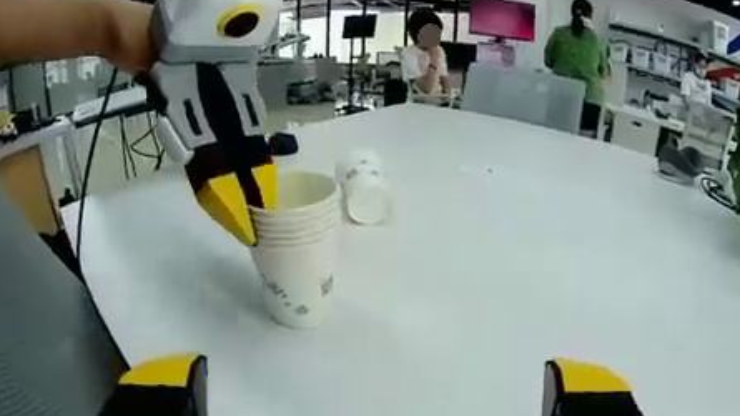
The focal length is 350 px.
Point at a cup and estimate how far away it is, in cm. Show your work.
Position in the image: (361, 173)
Endpoints: (355, 151), (373, 224)
Apparent size = sqrt((373 - 355)**2 + (224 - 151)**2) = 75 px
Physical size ~ 9.9 cm
Distance from the camera = focal length * physical size / apparent size = 350 * 9.9 / 75 = 46.2 cm
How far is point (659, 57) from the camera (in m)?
3.280
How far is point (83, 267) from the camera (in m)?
0.300
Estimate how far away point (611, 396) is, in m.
0.068
